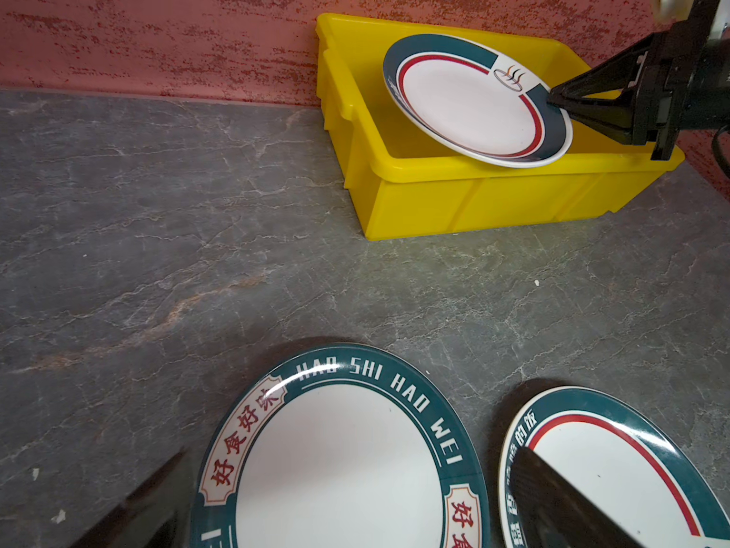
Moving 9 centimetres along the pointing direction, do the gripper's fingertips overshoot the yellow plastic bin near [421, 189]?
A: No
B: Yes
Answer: A
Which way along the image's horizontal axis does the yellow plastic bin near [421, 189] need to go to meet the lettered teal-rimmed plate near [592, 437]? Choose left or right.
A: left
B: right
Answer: B
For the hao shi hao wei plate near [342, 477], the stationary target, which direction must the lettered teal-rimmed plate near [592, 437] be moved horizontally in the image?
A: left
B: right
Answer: A
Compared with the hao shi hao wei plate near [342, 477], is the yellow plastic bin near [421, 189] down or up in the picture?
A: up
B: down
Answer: A
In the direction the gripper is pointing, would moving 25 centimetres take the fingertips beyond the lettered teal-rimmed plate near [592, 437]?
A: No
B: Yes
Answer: B
